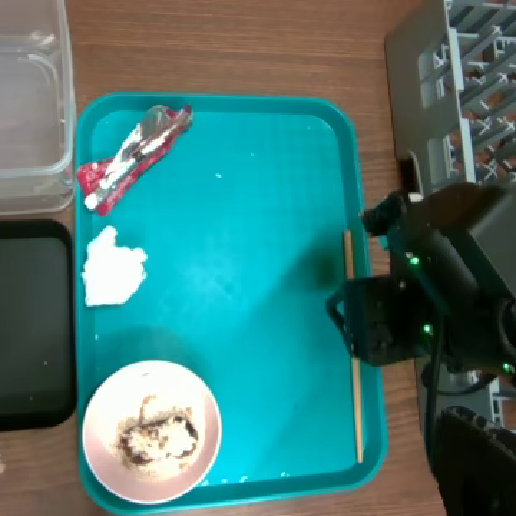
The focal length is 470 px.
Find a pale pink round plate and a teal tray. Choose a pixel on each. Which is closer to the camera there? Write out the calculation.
Pale pink round plate: pixel (159, 379), depth ≈ 43.2 cm
Teal tray: pixel (235, 214), depth ≈ 49.6 cm
Comparison: 43.2 < 49.6
Closer: pale pink round plate
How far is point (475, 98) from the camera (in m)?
0.542
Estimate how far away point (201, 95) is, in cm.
49.6
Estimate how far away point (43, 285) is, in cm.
45.3
